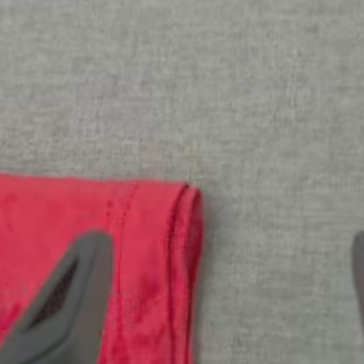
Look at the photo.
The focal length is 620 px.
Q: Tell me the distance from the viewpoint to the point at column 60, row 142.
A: 18.8 cm
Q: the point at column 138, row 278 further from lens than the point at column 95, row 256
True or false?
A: True
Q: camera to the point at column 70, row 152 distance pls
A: 18.6 cm
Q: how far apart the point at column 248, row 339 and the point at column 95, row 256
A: 6.9 cm
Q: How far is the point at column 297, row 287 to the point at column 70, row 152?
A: 7.9 cm
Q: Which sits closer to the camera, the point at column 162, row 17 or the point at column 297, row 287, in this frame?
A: The point at column 297, row 287
